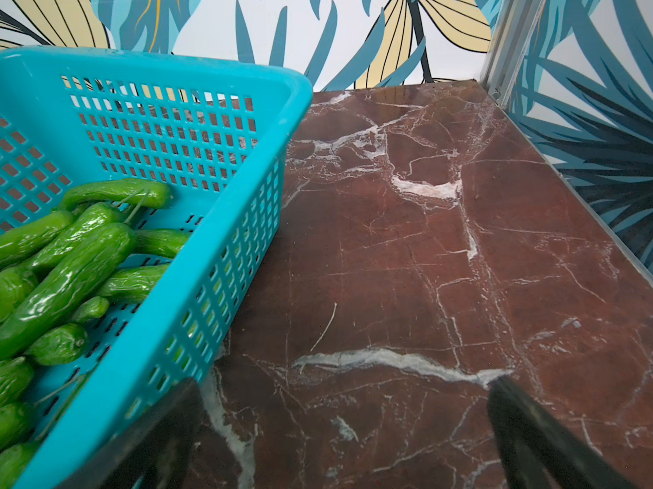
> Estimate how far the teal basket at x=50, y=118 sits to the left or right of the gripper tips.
left by 9.7 inches
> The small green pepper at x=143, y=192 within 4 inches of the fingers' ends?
no
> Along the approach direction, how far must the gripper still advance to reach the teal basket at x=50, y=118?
7.5 inches
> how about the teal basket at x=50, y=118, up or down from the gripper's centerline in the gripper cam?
up
